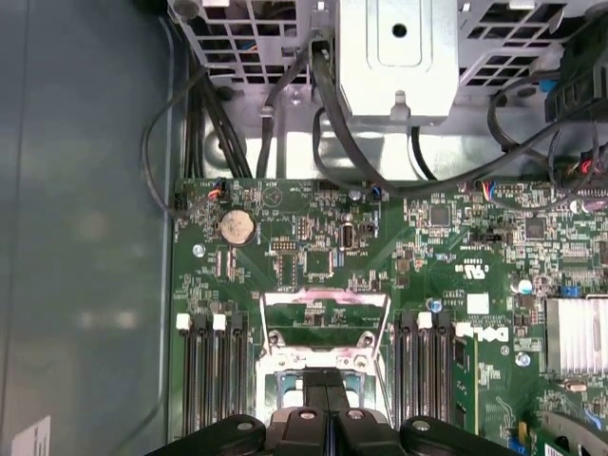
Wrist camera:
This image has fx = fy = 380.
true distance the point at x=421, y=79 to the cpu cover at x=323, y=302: 5 inches
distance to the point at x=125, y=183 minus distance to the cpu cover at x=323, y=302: -2 inches
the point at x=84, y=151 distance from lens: 6 inches
